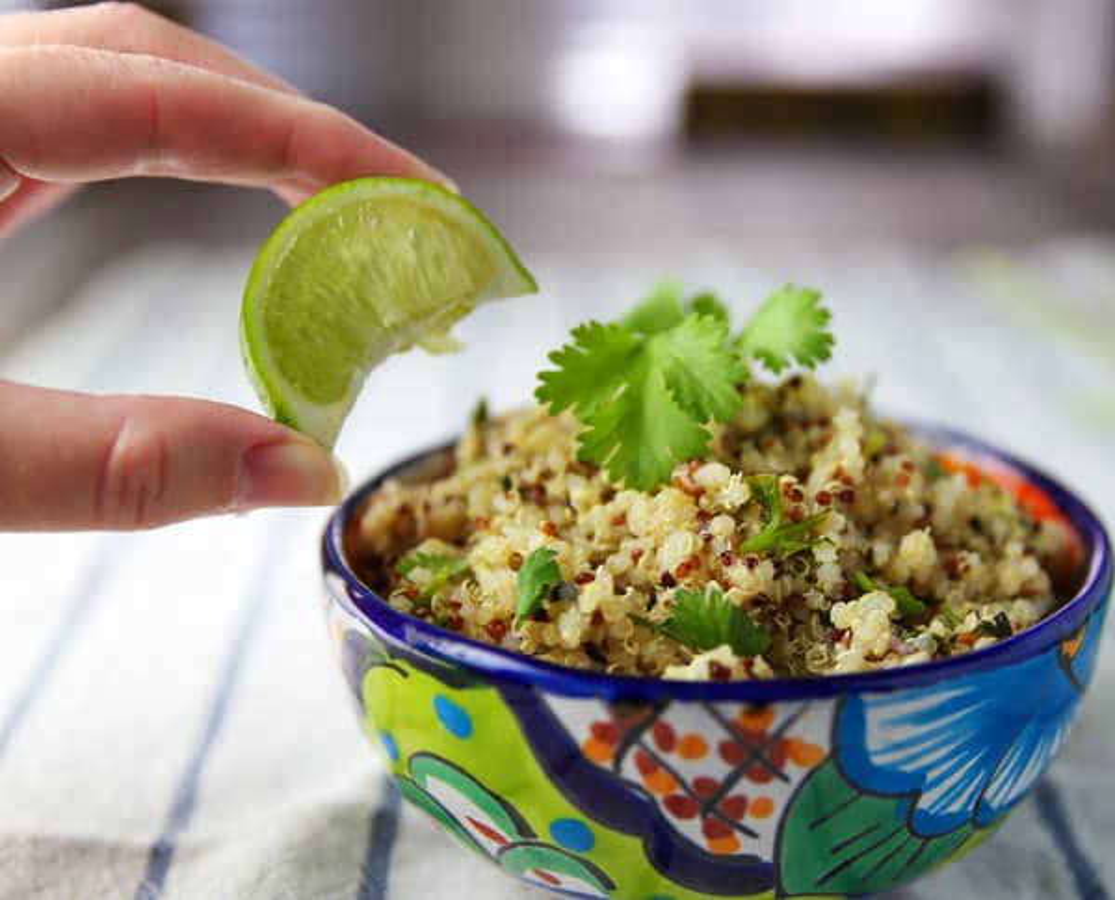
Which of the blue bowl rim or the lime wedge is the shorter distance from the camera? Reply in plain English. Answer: Of the blue bowl rim and the lime wedge, the camera is closer to the blue bowl rim.
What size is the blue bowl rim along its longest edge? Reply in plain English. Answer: The longest measurement of the blue bowl rim is around 5 inches.
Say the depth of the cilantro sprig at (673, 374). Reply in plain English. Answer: Measured from the camera, the cilantro sprig at (673, 374) is 14 inches away.
